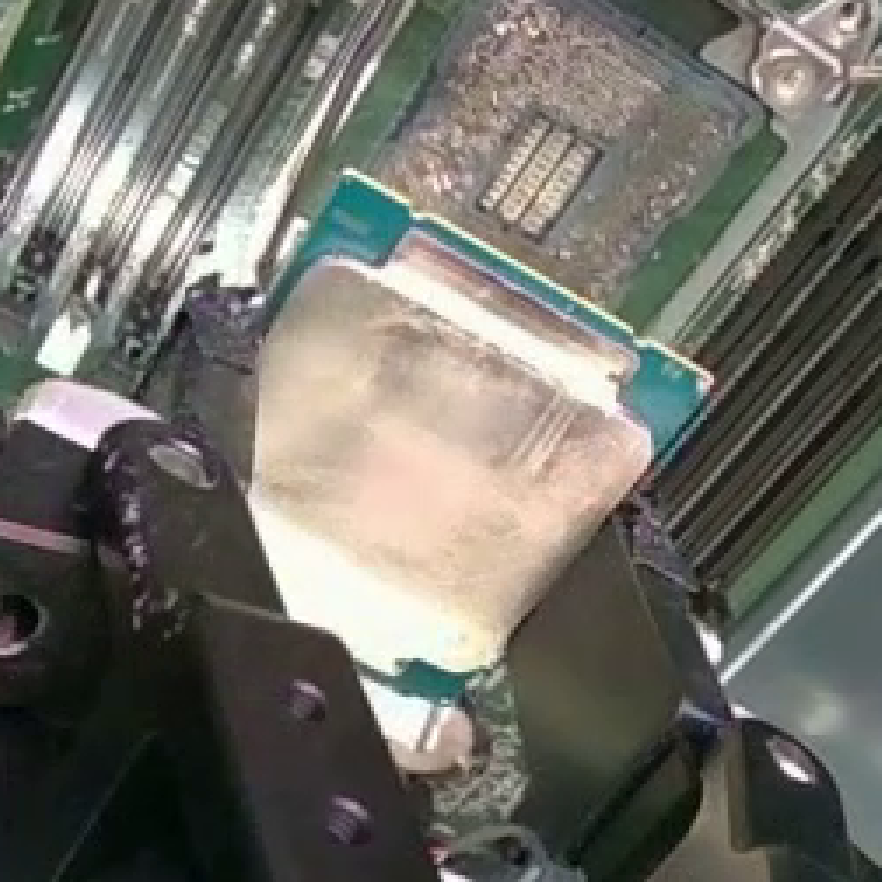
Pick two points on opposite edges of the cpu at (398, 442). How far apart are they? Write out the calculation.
Actual span ≈ 4.1 cm
Endpoints: (258, 361), (582, 549)
Apparent span = √((582 - 258)² + (549 - 361)²) = 375 px
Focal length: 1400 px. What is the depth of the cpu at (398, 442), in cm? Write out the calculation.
Distance = focal length × actual span / apparent span = 1400 × 4.1 / 375 = 15.3 cm
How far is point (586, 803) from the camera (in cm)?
13.2
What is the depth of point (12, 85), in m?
0.203
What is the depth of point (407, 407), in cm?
14.2
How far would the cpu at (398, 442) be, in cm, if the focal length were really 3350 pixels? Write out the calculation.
Distance = focal length × actual span / apparent span = 3350 × 4.1 / 375 = 36.6 cm
